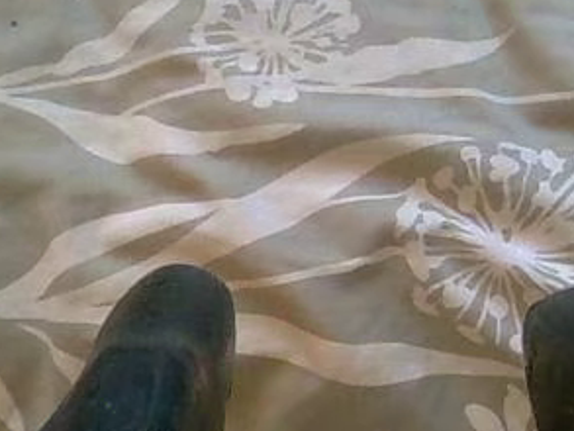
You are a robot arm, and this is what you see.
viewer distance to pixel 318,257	26.3 cm
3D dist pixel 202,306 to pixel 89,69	21.6 cm
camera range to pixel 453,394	26.3 cm
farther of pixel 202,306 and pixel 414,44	Pixel 414,44
